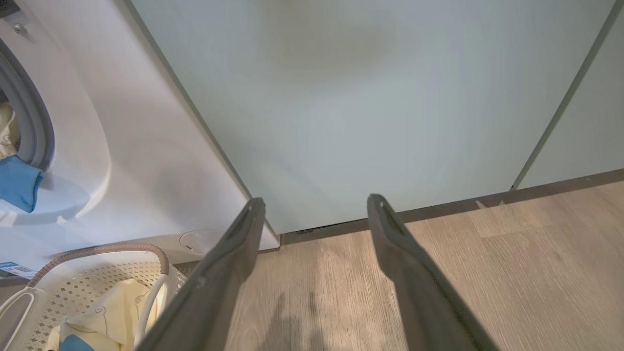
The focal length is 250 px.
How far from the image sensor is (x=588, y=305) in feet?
1.18

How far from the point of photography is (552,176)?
402mm

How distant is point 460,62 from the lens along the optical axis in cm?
24.0

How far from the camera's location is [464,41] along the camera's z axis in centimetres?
22.4

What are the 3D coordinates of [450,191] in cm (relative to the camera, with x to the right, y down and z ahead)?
(23.2, 2.8, 40.9)

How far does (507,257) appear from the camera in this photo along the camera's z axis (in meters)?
0.44

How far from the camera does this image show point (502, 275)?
1.381 feet

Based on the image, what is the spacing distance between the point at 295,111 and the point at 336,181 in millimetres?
134

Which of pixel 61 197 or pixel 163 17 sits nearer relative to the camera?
pixel 163 17

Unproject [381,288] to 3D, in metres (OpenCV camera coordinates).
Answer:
(0.127, 0.206, 0.448)

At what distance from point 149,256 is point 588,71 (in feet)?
2.22

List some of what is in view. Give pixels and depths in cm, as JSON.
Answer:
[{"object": "pale-green cabinet door", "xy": [374, 89], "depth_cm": 25.5}, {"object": "basket", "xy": [92, 251], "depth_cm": 43.9}, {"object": "white washing machine", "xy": [143, 167], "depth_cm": 30.9}]

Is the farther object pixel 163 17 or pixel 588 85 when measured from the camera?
pixel 588 85

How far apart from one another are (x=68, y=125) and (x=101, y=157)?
0.166 feet

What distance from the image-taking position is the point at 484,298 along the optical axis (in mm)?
406

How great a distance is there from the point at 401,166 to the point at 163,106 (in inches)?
11.77

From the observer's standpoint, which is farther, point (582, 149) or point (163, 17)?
point (582, 149)

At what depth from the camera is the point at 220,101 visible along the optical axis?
0.819 ft
